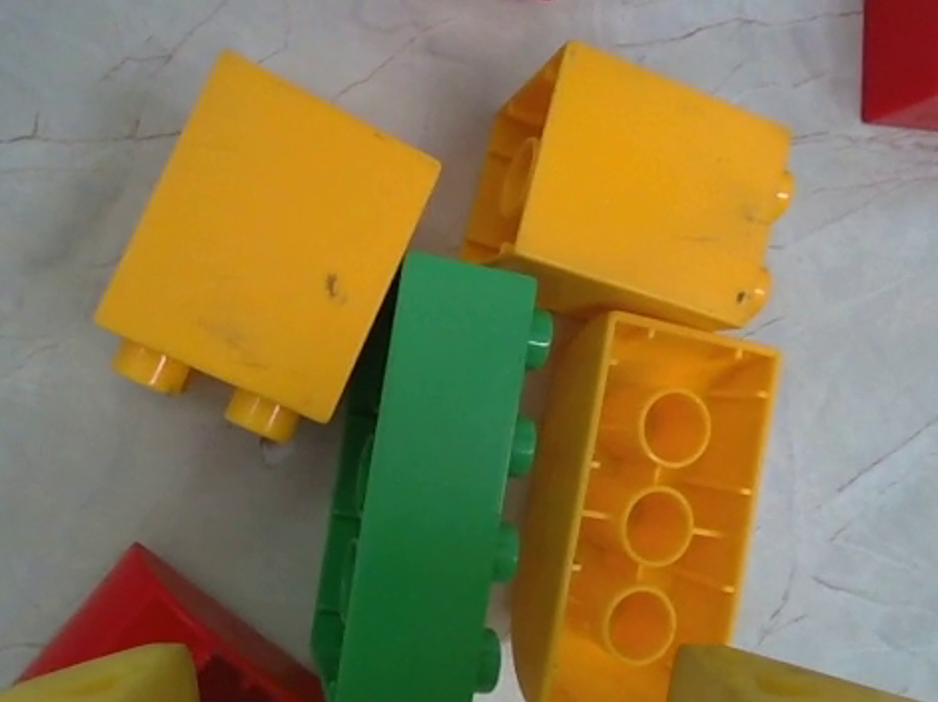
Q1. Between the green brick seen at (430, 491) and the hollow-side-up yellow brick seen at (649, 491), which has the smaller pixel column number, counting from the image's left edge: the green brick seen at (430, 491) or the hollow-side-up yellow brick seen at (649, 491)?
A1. the green brick

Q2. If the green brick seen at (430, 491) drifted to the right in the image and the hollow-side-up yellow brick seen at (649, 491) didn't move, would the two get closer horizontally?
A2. yes

